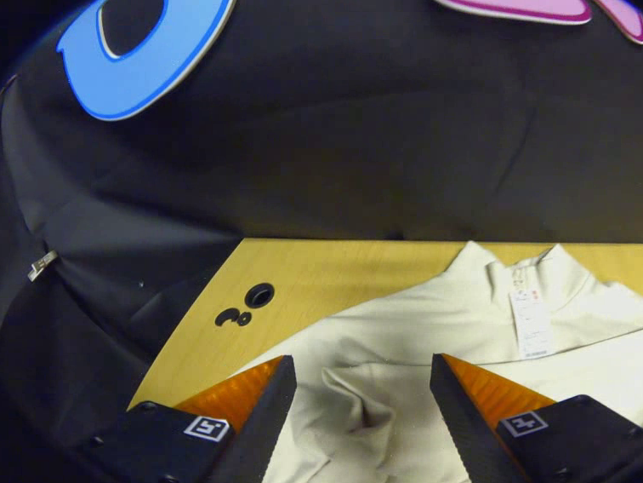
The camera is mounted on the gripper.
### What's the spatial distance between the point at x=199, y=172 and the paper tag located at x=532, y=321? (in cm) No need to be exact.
47 centimetres

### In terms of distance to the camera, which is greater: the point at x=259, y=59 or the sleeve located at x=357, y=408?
The sleeve located at x=357, y=408

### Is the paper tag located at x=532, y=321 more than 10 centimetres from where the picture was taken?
Yes

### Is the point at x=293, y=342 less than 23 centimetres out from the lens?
No

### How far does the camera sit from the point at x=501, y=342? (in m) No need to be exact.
0.23 metres

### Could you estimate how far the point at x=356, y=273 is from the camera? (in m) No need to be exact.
0.38 metres

